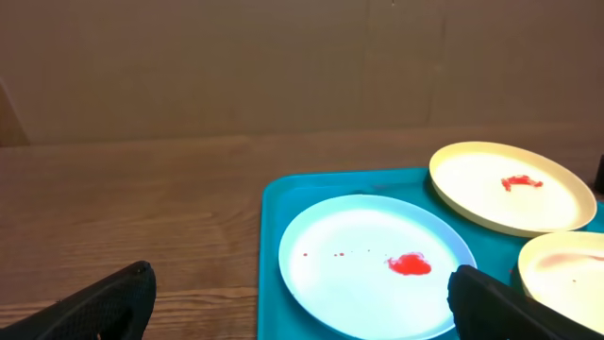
[request] How far should the end effector advance along its axis to be level with the pale plate at x=561, y=261?
[reply] roughly 16.3 centimeters
[request] Please report the up or down distance, in the wrist camera image, between the gripper's pointing line and the tray at x=286, y=324.
[reply] down: 15.9 centimeters
[request] What is the depth gap between the gripper fingertips and the tray at x=286, y=324, along the approach direction only?
[reply] roughly 10.5 centimeters
[request] State the lateral offset of the tray at x=286, y=324 with respect to the gripper tips.
[reply] left: 1.3 centimeters
